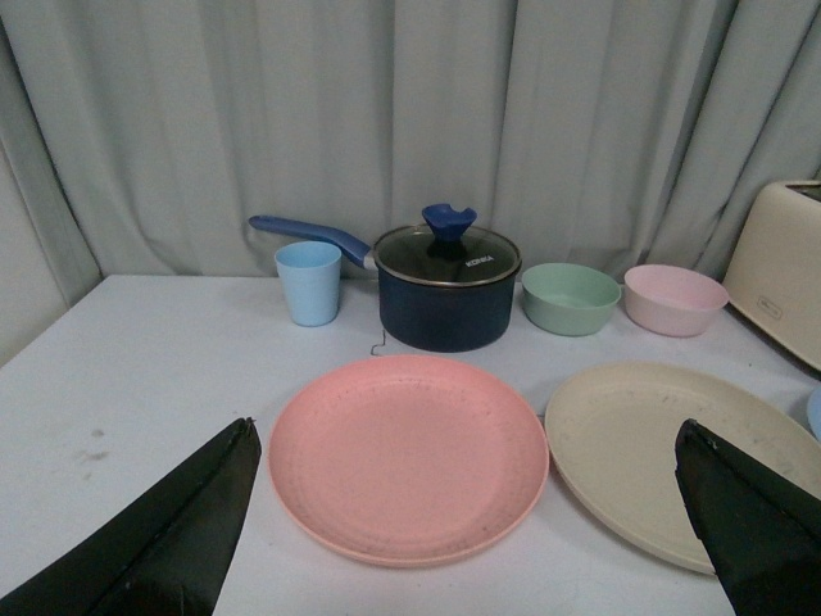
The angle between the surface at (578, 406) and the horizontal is 31°.
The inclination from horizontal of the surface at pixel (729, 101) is 86°.
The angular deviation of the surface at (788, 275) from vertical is 3°.
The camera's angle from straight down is 60°.
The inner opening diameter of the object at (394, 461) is 221 mm.
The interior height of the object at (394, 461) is 21 mm.
